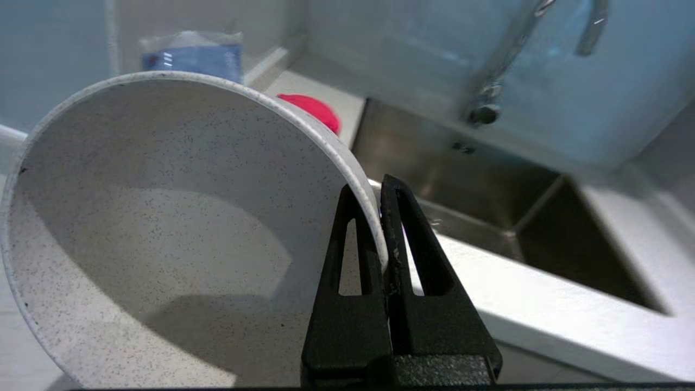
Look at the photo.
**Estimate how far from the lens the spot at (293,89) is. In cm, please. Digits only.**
69.7

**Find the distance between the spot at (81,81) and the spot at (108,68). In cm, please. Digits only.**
3.1

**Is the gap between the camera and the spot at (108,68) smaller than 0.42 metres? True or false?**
true

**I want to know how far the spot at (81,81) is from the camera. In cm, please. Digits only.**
28.1

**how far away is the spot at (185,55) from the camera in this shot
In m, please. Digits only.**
0.322

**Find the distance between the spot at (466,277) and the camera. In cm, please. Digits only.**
40.4

